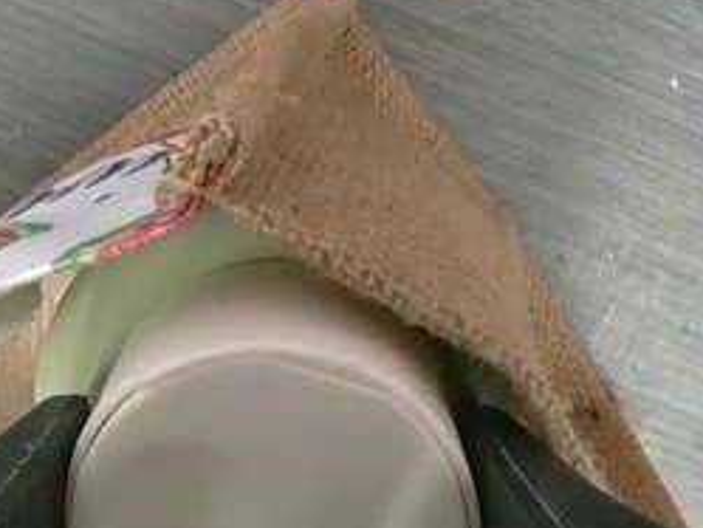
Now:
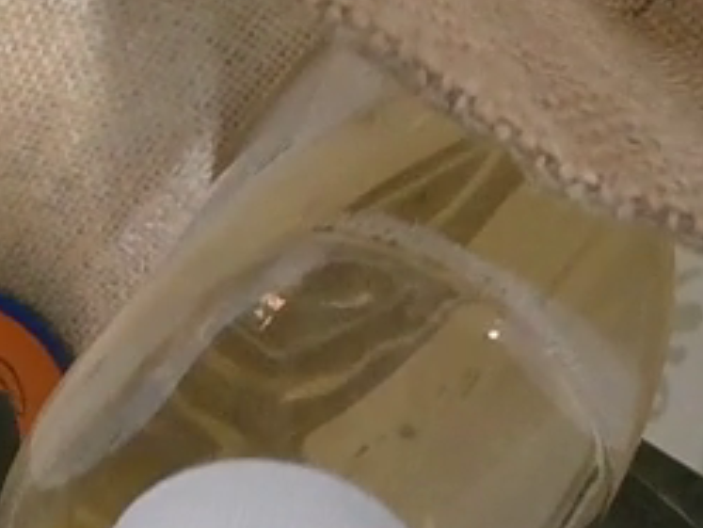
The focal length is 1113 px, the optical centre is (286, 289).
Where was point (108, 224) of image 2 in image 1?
hidden
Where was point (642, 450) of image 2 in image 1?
on the gripper
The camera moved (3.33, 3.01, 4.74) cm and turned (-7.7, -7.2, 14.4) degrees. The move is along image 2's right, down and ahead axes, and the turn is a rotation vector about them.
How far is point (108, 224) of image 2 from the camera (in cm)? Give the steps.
Same point in image 1: hidden, so can't triangulate
Depth by eye ≈ 26.1 cm
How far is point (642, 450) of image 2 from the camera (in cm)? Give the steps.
Same point in image 1: it moves with the camera, so can't triangulate
Depth by eye ≈ 12.0 cm
